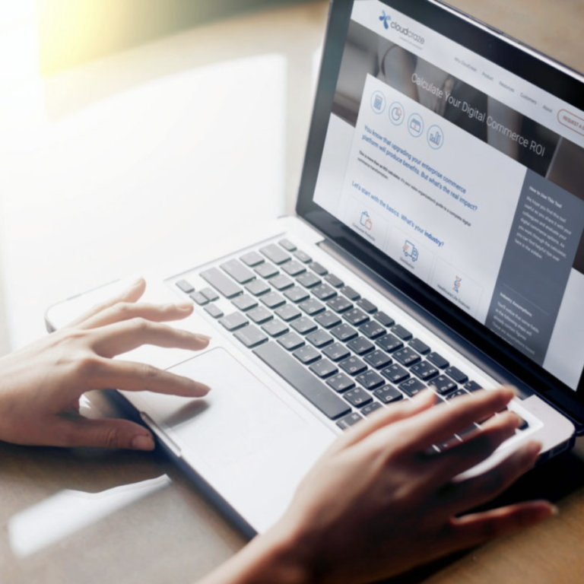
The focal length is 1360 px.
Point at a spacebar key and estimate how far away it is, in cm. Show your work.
Location: (302, 380)
Edges: (260, 346), (344, 414)
Span in pixels = sqrt((344 - 260)^2 + (414 - 346)^2) = 108 px
Actual span: about 7.6 cm
Distance = focal length * actual span / span in pixels = 1360 * 7.6 / 108 = 95.7 cm
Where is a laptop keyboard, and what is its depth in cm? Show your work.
Location: (325, 334)
Edges: (203, 270), (522, 428)
Span in pixels = sqrt((522 - 203)^2 + (428 - 270)^2) = 356 px
Actual span: about 26.0 cm
Distance = focal length * actual span / span in pixels = 1360 * 26.0 / 356 = 99.3 cm
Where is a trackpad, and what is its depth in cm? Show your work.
Location: (227, 411)
Edges: (163, 396), (294, 433)
Span in pixels = sqrt((294 - 163)^2 + (433 - 396)^2) = 136 px
Actual span: about 9.3 cm
Distance = focal length * actual span / span in pixels = 1360 * 9.3 / 136 = 93.0 cm
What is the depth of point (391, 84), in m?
0.99
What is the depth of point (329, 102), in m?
1.05
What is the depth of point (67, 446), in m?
0.93
